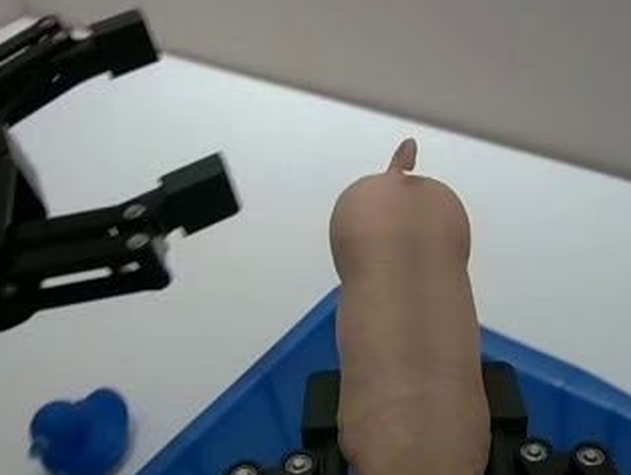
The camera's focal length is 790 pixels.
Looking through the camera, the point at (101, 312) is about 21.3 inches away.
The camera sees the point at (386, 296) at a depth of 6.2 inches.
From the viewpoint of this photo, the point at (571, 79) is 21.5 inches away.
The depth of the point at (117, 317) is 21.1 inches.
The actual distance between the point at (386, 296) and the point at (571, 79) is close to 17.4 inches.
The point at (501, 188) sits 22.2 inches from the camera.
